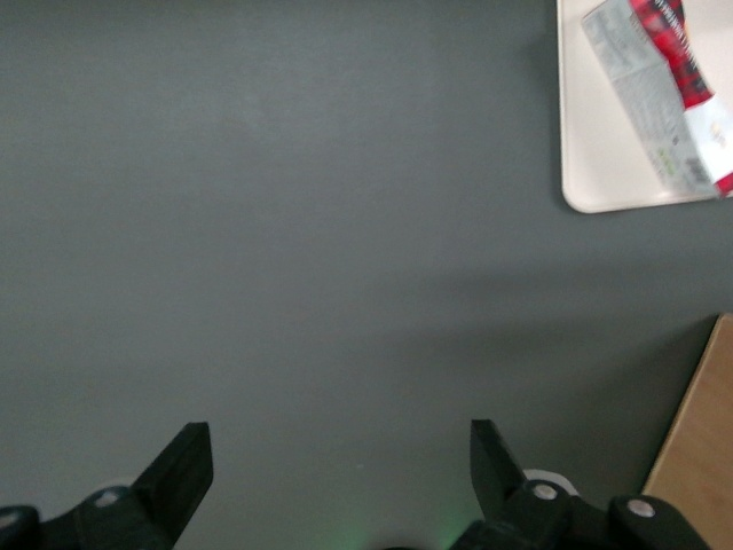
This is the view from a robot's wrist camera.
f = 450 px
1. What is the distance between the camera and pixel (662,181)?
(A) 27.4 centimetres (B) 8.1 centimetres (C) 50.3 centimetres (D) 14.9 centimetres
(C)
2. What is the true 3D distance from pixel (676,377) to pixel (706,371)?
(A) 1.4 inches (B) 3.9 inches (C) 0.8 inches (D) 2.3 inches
(A)
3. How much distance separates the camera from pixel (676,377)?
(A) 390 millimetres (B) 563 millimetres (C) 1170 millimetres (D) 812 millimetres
(B)
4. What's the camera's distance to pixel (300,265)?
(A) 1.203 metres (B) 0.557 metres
(B)
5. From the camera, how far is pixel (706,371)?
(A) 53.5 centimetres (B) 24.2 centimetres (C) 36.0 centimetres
(A)
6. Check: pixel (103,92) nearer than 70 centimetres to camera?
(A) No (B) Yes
(B)
